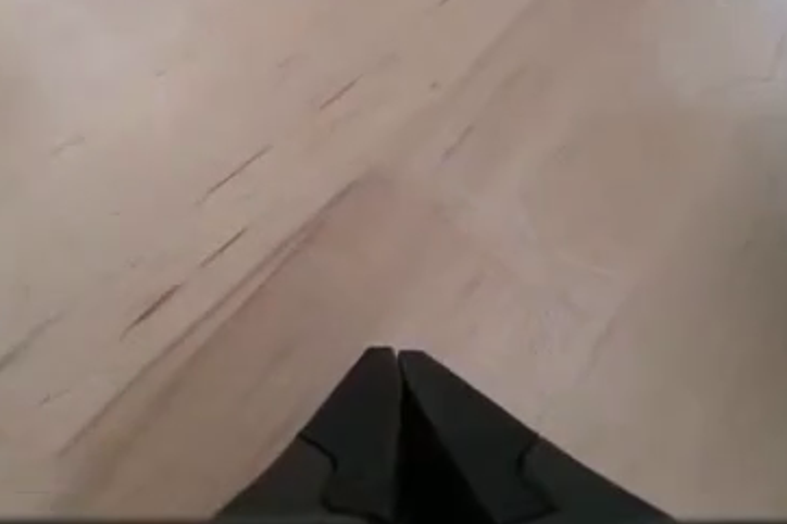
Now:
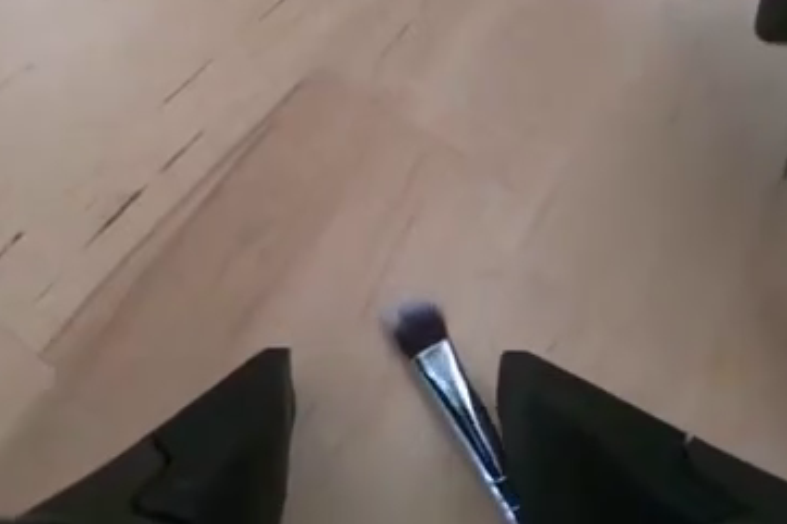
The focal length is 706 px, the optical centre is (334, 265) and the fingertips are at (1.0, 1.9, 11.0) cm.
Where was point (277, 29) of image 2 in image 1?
[334, 123]
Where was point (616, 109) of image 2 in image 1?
[686, 232]
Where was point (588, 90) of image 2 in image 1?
[657, 209]
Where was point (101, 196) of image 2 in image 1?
[133, 290]
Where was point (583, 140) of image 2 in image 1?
[651, 262]
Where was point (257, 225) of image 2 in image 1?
[294, 338]
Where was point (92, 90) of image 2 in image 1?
[136, 174]
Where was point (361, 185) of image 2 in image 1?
[411, 299]
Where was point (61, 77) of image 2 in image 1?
[106, 157]
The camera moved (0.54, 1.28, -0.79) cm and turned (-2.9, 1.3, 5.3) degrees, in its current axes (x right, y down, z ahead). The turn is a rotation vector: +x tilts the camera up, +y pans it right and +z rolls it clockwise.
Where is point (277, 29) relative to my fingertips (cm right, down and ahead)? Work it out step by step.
In image 1: (334, 123)
Lens distortion: small
Without the rotation = (334, 123) rotated by (2.9, -1.3, -5.3) degrees = (303, 87)
Shift in y = 87 - 29 = 58 px
Pixels from centre = 87 - 265 = -178 px
Depth = (focal length × move down - pixels from centre × move ahead) / shift = (706 × 1.28 - (-178) × (-0.79)) / 58 = (903.68 - 140.62) / 58 = 763.06 / 58 = 13.2 cm
Right of the camera = (x - centre x) × depth / focal length = (277 - 334) × 13.2 / 706 = -1.1 cm
Down from the camera = (y - centre y) × depth / focal length = (29 - 265) × 13.2 / 706 = -4.4 cm
From the fingertips = (right, down, depth) - fingertips = (-1.1, -4.4, 13.2) - (1.0, 1.9, 11.0) = (-2.1, -6.3, 2.2) cm
If I closed now, would that point be between the fingertips? no
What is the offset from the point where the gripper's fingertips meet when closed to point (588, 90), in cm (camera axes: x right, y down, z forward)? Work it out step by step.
In image 1: (657, 209)
Lens distortion: small
Without the rotation = (657, 209) rotated by (2.9, -1.3, -5.3) degrees = (632, 145)
Shift in y = 145 - 90 = 55 px
Pixels from centre = 145 - 265 = -120 px
Depth = (focal length × move down - pixels from centre × move ahead) / shift = (706 × 1.28 - (-120) × (-0.79)) / 55 = (903.68 - 94.8) / 55 = 808.88 / 55 = 14.7 cm
Right of the camera = (x - centre x) × depth / focal length = (588 - 334) × 14.7 / 706 = 5.3 cm
Down from the camera = (y - centre y) × depth / focal length = (90 - 265) × 14.7 / 706 = -3.6 cm
From the fingertips = (right, down, depth) - fingertips = (5.3, -3.6, 14.7) - (1.0, 1.9, 11.0) = (4.3, -5.5, 3.7) cm
If I closed now, would that point be between the fingertips? no
